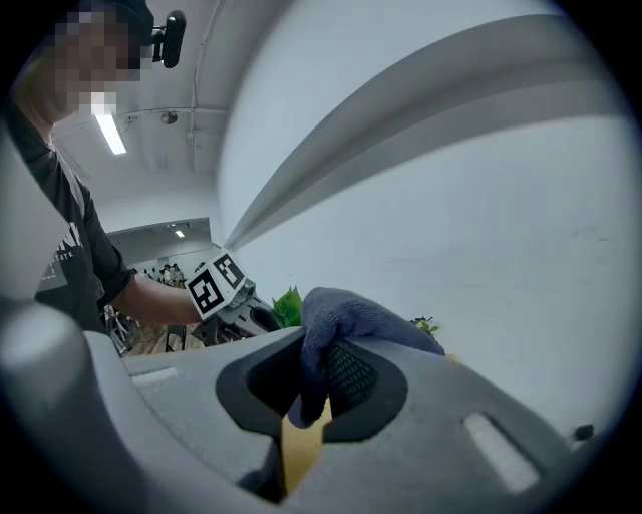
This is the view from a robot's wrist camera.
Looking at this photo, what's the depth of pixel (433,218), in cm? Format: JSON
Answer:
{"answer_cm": 33.2}
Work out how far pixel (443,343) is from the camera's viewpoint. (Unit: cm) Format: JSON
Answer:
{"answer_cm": 33.7}
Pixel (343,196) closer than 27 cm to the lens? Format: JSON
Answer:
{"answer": false}
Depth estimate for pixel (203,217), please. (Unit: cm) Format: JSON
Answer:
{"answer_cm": 247.5}
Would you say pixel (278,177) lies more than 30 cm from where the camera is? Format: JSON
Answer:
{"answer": true}
